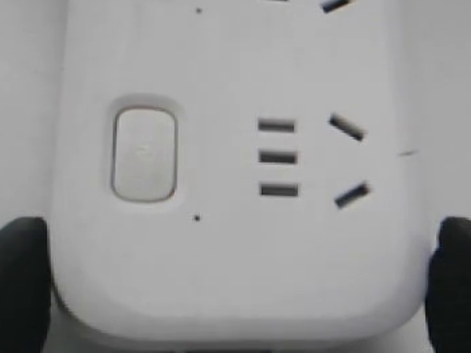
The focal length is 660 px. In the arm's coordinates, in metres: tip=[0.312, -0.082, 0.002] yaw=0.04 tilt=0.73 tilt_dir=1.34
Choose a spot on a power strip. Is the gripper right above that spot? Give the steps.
Power strip: pixel (240, 254)
Where the gripper would land: (247, 292)
Offset right in the picture ≈ -0.005 m
Offset up in the picture ≈ 0.004 m
Picture right, in the arm's axes = (cos(yaw), sin(yaw)) = (cos(0.04), sin(0.04)) = (0.999, 0.040)
Picture up, in the arm's axes = (-sin(yaw), cos(yaw)) = (-0.040, 0.999)
Move = offset right × picture right + offset up × picture up = -0.005 × (0.999, 0.040) + 0.004 × (-0.040, 0.999) = (-0.005, 0.004) m
Goal = tip + move = (0.312, -0.082) + (-0.005, 0.004) = (0.307, -0.078) m
Distance to move = √((-0.005)² + 0.004²) = 0.006 m
Lined up (within 0.02 m)? 0.006 < 0.02, so yes
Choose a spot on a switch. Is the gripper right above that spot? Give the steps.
Switch: pixel (144, 150)
Where the gripper would land: (247, 292)
Offset right in the picture ≈ -0.021 m
Offset up in the picture ≈ 0.020 m
Picture right, in the arm's axes = (cos(yaw), sin(yaw)) = (cos(0.04), sin(0.04)) = (0.999, 0.040)
Picture up, in the arm's axes = (-sin(yaw), cos(yaw)) = (-0.040, 0.999)
Move = offset right × picture right + offset up × picture up = -0.021 × (0.999, 0.040) + 0.020 × (-0.040, 0.999) = (-0.022, 0.019) m
Goal = tip + move = (0.312, -0.082) + (-0.022, 0.019) = (0.290, -0.063) m
Distance to move = √((-0.022)² + 0.019²) = 0.029 m
Lined up (within 0.02 m)? 0.029 ≥ 0.02, so no
